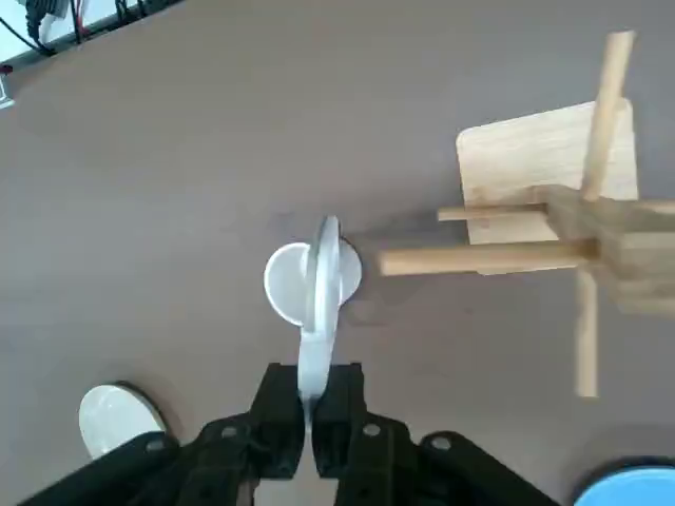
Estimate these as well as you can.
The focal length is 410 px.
Which is further into the scene, the horizontal peg at (x=475, y=258) or point (x=535, y=423)? Answer: Point (x=535, y=423).
Find the depth of point (x=325, y=108). Answer: Roughly 48.9 centimetres from the viewpoint.
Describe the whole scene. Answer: A black gripper reaches in from the bottom, holding a white object seen edge-on above a grey surface. A wooden rack with several pegs stands on the right, and round white objects and part of a blue one are also in view. Some dark cables show in the top left corner.
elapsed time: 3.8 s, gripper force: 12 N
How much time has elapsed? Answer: 3.8 s
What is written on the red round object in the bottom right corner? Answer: The round object in the bottom right corner is blue, not red, and no writing is visible on it.
